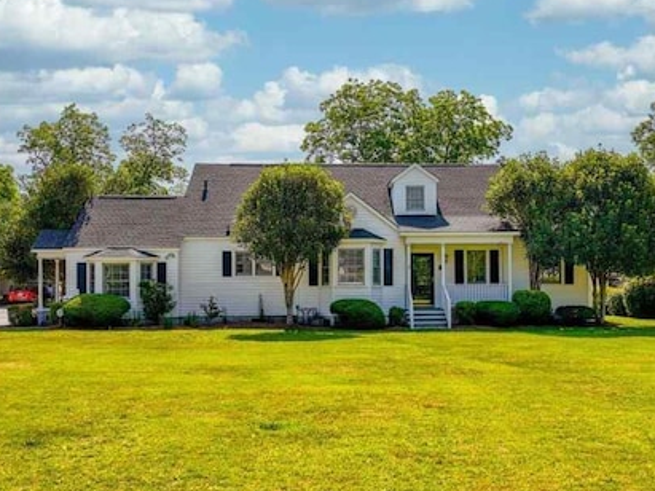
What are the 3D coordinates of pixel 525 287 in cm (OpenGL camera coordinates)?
(743, -159, -2736)

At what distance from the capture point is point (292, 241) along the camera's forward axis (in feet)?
77.0

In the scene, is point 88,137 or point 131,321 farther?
point 88,137

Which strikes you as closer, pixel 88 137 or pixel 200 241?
pixel 200 241

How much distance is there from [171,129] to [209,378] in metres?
41.5

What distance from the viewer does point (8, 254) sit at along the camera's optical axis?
3322cm

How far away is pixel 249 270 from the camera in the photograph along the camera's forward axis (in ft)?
88.8

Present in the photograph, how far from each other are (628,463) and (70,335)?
18366mm

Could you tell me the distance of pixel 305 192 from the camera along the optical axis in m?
23.8

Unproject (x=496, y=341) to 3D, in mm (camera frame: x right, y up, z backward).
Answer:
(4410, -2516, -18956)

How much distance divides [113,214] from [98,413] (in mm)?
20744

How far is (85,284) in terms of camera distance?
26.7 m

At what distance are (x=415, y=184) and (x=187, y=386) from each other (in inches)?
729

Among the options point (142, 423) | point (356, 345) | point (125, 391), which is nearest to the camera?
point (142, 423)

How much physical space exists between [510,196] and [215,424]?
20.0m

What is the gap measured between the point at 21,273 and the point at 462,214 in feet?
64.4

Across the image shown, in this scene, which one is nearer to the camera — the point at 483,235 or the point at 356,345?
the point at 356,345

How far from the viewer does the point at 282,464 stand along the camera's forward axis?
6.77 m

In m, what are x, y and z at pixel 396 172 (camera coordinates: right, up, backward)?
(2.89, 3.03, -31.03)

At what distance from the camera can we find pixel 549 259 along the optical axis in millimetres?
24580

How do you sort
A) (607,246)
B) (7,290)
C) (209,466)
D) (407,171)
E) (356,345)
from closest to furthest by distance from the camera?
1. (209,466)
2. (356,345)
3. (607,246)
4. (407,171)
5. (7,290)

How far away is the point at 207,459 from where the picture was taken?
6.97m

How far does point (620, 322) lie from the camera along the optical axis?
2623 cm
